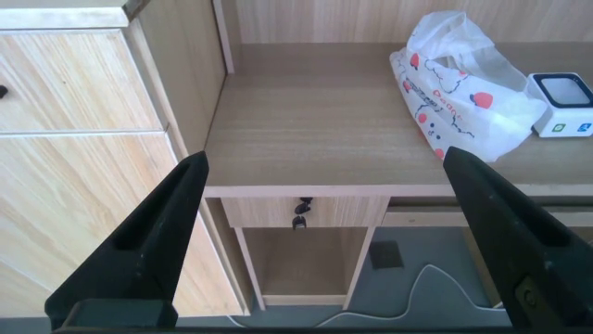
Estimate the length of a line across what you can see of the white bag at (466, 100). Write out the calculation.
Real size: about 23.4 cm
Edge pixels: (409, 39), (512, 149)
Apparent size = sqrt((512 - 409)^2 + (149 - 39)^2) = 151 px
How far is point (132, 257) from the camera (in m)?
0.077
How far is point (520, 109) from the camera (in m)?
0.401
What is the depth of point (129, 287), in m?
0.071
